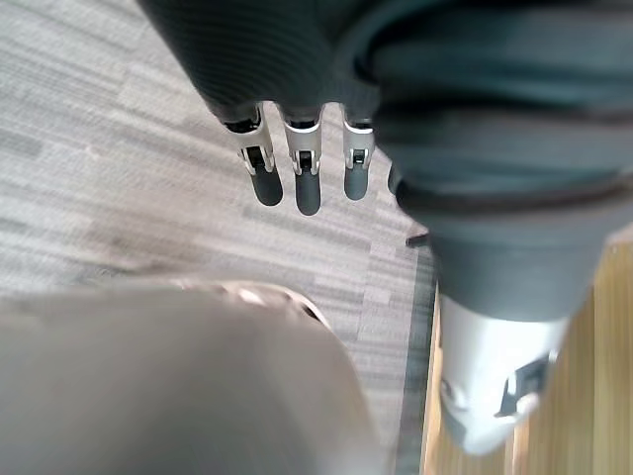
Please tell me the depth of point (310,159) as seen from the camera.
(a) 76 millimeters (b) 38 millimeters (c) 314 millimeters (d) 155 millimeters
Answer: d
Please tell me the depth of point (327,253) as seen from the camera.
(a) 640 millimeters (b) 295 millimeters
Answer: a
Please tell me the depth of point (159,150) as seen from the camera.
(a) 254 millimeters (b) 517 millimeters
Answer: b
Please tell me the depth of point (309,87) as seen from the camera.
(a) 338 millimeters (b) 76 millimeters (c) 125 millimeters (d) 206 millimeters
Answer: b
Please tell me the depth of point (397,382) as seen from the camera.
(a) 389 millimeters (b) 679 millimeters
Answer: b
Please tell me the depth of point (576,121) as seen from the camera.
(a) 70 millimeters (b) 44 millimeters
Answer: b
